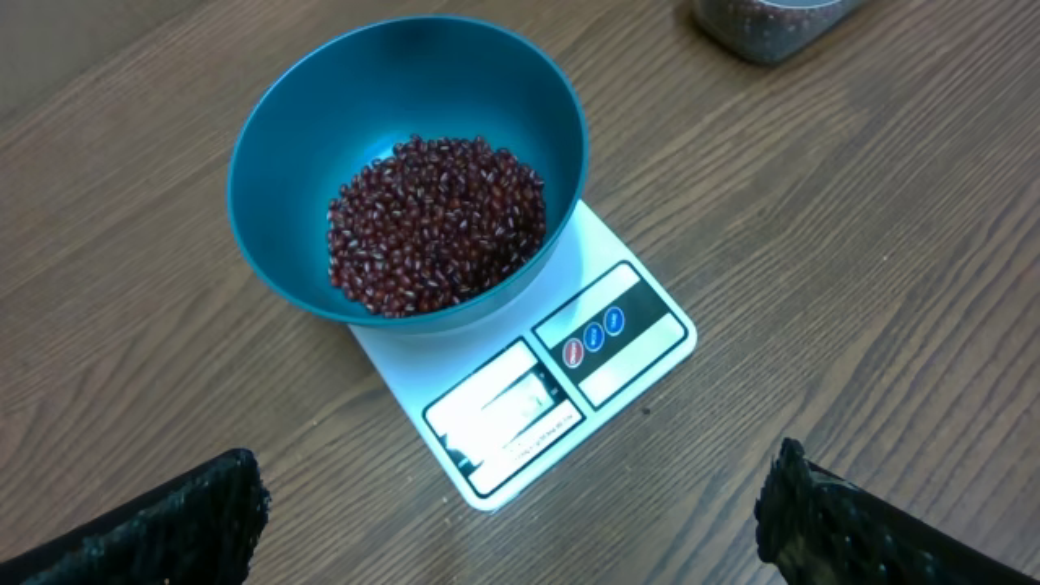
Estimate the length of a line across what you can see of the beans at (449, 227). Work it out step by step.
True span: about 11.9 cm
Endpoints: (330, 227), (545, 227)
Span in the image = 545 - 330 = 215 px
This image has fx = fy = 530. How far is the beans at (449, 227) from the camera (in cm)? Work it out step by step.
Depth = focal length * true span / span in the image = 530 * 11.9 / 215 = 29.3 cm
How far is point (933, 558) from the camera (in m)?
0.060
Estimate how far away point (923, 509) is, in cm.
26.0
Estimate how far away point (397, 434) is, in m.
0.294
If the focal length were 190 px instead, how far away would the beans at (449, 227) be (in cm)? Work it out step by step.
Depth = focal length * true span / span in the image = 190 * 11.9 / 215 = 10.5 cm
